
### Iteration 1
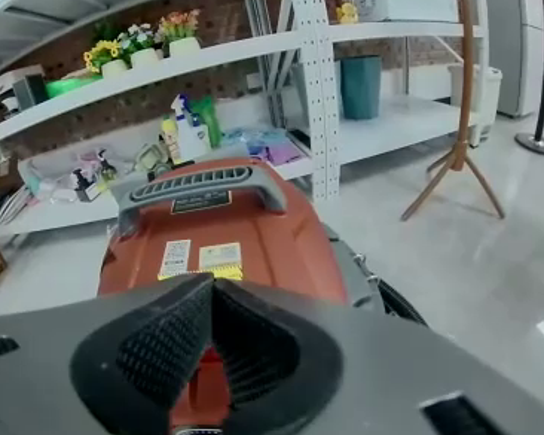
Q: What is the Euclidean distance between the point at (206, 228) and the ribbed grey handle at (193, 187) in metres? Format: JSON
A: {"estimate_m": 0.039}
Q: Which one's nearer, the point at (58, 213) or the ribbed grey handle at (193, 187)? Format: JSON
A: {"estimate": "ribbed grey handle at (193, 187)"}
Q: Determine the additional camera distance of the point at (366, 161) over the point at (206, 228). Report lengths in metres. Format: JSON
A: {"estimate_m": 0.927}

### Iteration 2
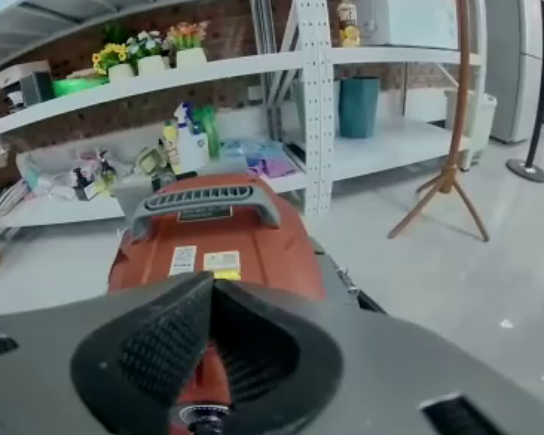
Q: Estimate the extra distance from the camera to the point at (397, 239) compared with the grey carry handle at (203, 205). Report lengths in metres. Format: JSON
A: {"estimate_m": 0.624}
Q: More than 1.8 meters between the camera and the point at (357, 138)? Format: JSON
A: {"estimate": false}
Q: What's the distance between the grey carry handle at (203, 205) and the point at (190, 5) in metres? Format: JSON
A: {"estimate_m": 1.307}
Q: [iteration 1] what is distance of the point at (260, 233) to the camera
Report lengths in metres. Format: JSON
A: {"estimate_m": 0.178}
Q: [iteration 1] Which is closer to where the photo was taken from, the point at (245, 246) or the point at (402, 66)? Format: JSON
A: {"estimate": "point at (245, 246)"}
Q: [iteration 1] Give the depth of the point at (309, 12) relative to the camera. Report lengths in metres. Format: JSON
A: {"estimate_m": 0.498}
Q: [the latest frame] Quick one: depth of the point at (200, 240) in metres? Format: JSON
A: {"estimate_m": 0.210}
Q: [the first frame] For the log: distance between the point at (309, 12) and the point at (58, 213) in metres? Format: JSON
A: {"estimate_m": 1.198}
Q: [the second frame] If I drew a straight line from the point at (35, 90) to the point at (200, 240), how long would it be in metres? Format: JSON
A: {"estimate_m": 0.848}
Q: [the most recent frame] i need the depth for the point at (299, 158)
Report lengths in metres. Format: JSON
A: {"estimate_m": 1.112}
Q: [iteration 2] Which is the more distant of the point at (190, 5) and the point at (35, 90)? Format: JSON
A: {"estimate": "point at (190, 5)"}
